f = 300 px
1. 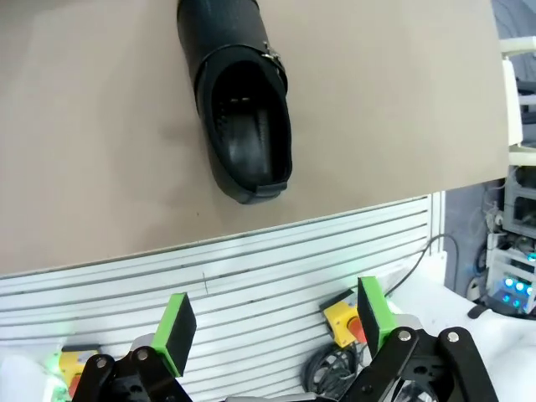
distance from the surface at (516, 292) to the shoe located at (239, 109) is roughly 2692 millimetres
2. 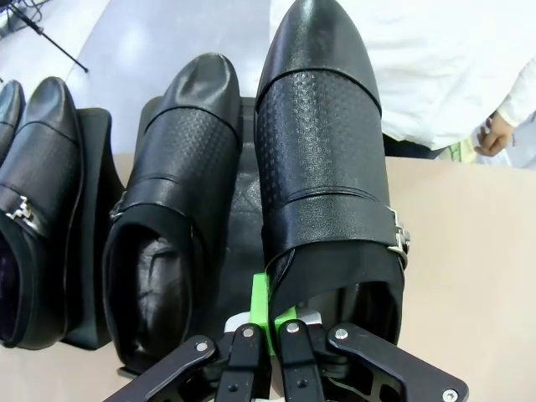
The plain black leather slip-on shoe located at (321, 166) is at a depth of 126 millimetres.
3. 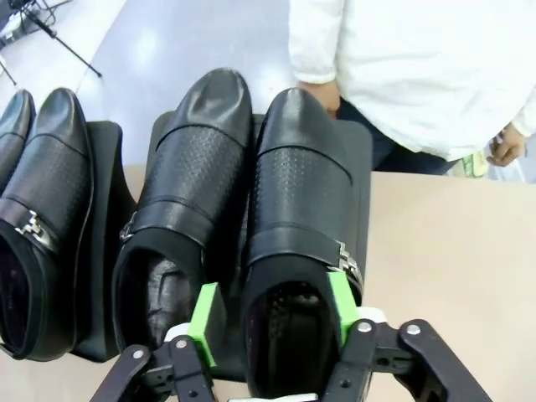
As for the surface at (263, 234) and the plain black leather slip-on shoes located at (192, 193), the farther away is the plain black leather slip-on shoes located at (192, 193).
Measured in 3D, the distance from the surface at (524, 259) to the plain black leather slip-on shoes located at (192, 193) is 471 millimetres.
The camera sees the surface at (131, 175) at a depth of 383 millimetres.
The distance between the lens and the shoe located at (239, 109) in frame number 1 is 252 millimetres.
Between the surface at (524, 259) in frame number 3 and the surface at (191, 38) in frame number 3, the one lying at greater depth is the surface at (191, 38) in frame number 3.
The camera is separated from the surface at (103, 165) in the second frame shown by 265 millimetres.
